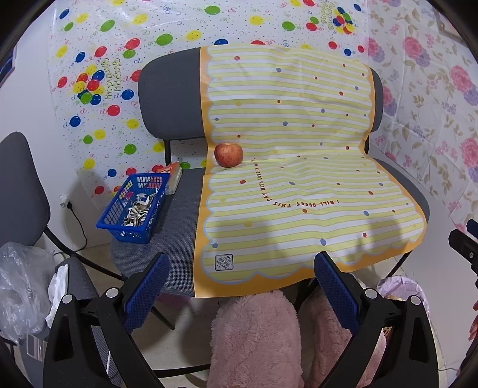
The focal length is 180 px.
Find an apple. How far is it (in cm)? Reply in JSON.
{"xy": [228, 154], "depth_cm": 47.4}
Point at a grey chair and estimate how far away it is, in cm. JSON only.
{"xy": [170, 98], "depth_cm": 42.3}
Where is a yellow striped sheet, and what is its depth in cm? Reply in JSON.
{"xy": [287, 167], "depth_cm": 49.6}
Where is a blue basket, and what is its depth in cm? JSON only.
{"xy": [134, 209], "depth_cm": 34.3}
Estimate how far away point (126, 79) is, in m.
0.406
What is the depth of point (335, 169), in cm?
47.6
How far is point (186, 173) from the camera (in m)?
0.497
